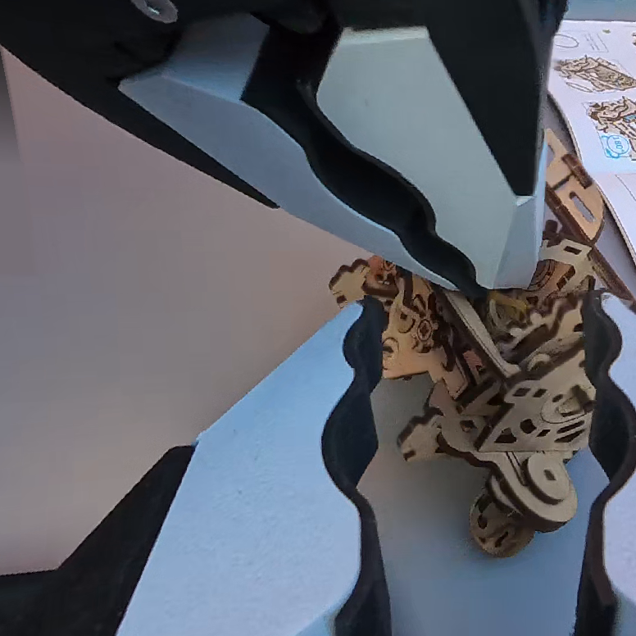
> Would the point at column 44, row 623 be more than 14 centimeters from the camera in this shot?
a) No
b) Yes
a)
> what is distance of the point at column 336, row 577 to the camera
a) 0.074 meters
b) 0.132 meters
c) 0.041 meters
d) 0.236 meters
a)
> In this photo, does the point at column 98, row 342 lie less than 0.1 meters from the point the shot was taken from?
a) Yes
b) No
b)
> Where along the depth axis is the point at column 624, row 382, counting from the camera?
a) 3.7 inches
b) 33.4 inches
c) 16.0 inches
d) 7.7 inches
a)
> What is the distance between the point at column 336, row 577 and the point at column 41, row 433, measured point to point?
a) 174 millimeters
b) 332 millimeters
a)
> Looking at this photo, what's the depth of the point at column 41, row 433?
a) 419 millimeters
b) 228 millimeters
b)
